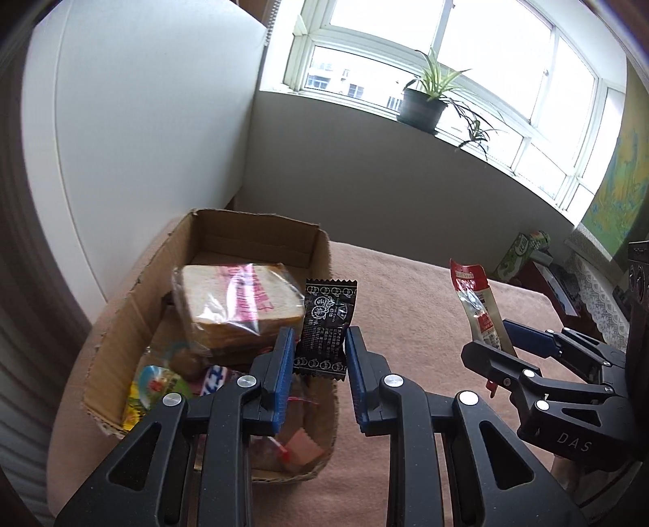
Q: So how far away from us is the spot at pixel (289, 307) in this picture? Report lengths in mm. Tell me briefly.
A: The camera is separated from the spot at pixel (289, 307) by 208 millimetres.
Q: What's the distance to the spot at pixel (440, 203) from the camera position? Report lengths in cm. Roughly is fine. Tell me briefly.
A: Along the camera's viewing axis, the spot at pixel (440, 203) is 76 centimetres out.
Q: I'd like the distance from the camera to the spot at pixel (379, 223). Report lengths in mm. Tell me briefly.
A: In camera coordinates, the spot at pixel (379, 223) has a depth of 824 millimetres.
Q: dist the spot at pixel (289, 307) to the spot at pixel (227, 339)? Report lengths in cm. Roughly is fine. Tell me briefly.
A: Straight-line distance, the spot at pixel (289, 307) to the spot at pixel (227, 339): 6 centimetres.
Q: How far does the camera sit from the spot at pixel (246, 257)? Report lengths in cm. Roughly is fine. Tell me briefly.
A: The distance from the camera to the spot at pixel (246, 257) is 31 centimetres.
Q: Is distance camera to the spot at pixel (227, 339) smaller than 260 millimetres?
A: Yes.
